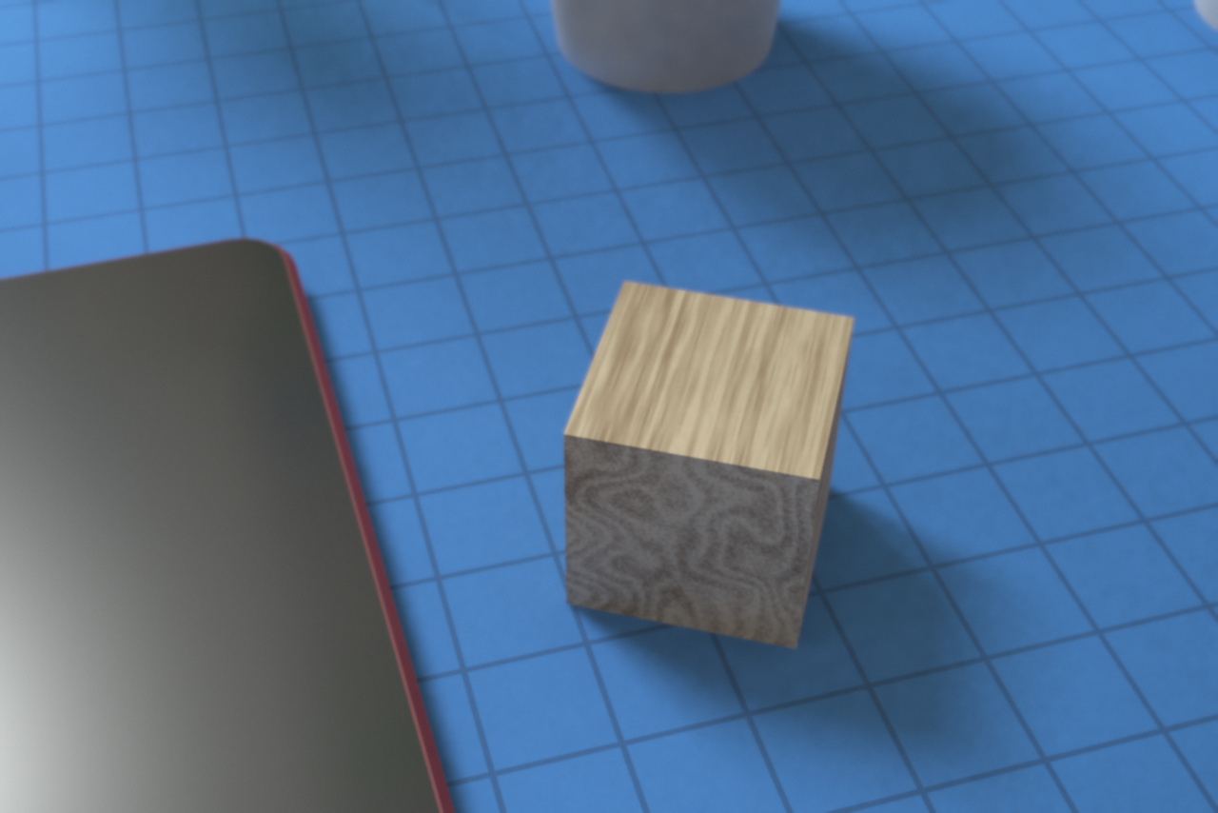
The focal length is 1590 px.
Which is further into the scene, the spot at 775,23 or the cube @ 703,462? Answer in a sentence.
The spot at 775,23 is the more distant one.
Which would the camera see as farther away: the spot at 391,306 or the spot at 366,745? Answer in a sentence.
The spot at 391,306 is the farther one.
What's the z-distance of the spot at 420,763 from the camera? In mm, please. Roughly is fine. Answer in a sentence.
Its depth is about 207 mm.
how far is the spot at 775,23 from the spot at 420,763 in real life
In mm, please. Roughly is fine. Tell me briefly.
Roughly 207 mm in a straight line.
